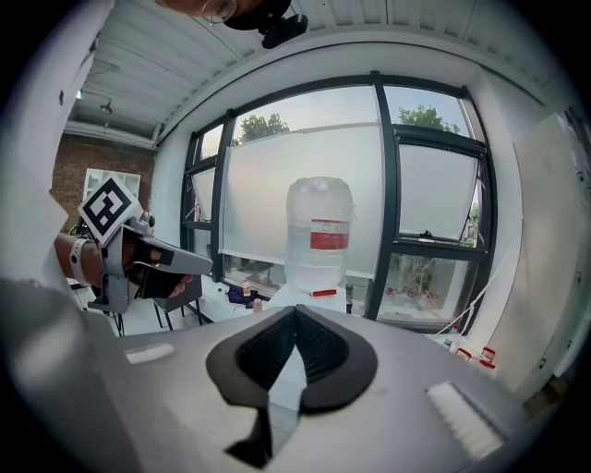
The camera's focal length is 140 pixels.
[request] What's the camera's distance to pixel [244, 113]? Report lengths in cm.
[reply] Somewhere near 132.1 centimeters.
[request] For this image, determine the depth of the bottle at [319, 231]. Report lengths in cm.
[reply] About 44.7 centimeters.
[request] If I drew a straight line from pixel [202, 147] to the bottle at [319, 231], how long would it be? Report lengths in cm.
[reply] approx 233.2 centimeters
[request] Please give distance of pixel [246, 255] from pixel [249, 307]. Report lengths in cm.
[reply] The distance is about 51.8 centimeters.
